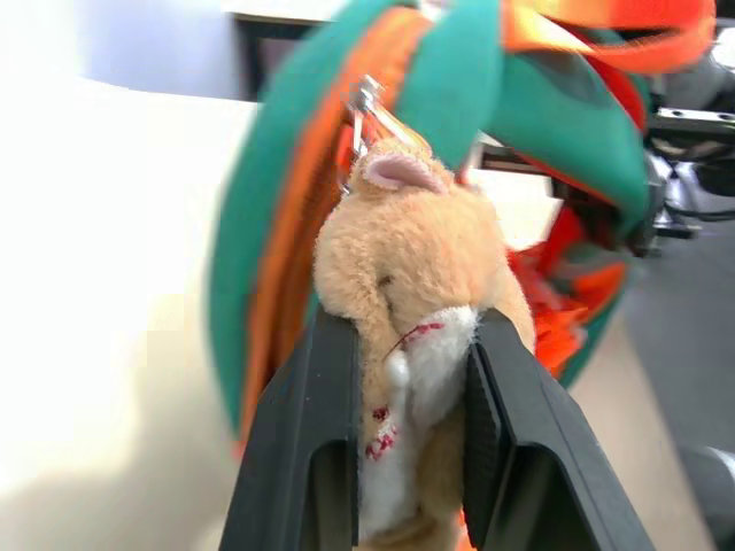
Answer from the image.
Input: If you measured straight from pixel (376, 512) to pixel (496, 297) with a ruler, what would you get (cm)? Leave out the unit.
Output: 4.2
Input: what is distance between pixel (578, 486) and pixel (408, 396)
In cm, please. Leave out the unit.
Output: 2.7
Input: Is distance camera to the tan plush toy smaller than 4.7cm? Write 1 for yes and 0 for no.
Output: 0
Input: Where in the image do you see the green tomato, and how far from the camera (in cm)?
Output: not found
